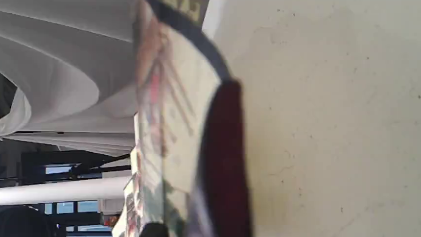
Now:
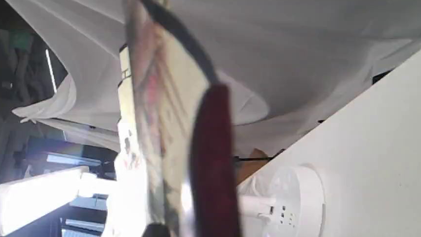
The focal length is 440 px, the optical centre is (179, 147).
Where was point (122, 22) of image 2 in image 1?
[51, 22]
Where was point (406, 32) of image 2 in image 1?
out of view
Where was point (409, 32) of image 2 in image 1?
out of view
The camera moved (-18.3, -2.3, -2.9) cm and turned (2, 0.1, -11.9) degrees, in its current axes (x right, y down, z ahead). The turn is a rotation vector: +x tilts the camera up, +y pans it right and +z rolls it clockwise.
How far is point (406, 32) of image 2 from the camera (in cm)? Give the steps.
Match in image 1: out of view, so can't triangulate
Depth by eye ≈ 179.9 cm
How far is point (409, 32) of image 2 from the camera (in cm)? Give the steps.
Match in image 1: out of view, so can't triangulate
Depth by eye ≈ 179.8 cm
